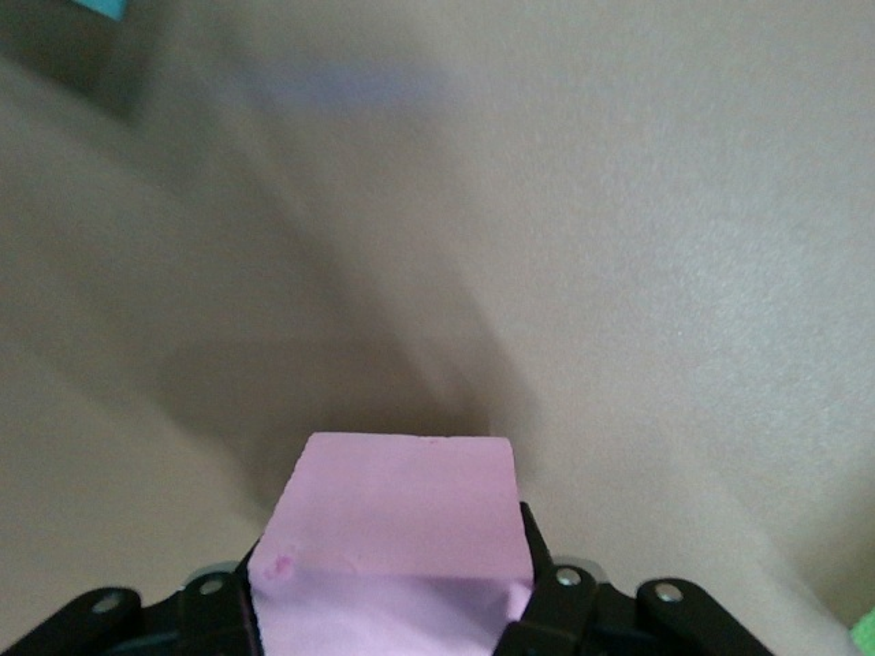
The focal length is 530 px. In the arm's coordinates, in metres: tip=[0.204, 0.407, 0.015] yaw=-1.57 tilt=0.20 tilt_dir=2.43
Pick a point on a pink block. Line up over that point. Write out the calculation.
Pink block: at (398, 506)
Where the gripper would land: (405, 522)
Offset right in the image: about 0.003 m
Offset up in the image: about 0.022 m
Image right, in the arm's axes = (cos(yaw), sin(yaw)) = (cos(-1.57), sin(-1.57)) = (0.001, -1.000)
Image up, in the arm's axes = (-sin(yaw), cos(yaw)) = (1.000, 0.001)
Move = offset right * image right + offset up * image up = 0.003 * (0.001, -1.000) + 0.022 * (1.000, 0.001) = (0.022, -0.003) m
Goal = tip + move = (0.204, 0.407) + (0.022, -0.003) = (0.226, 0.404) m
Length of the move = sqrt(0.022^2 + (-0.003)^2) = 0.022 m
Already lined up (within 0.02 m)? 0.022 >= 0.02, so no
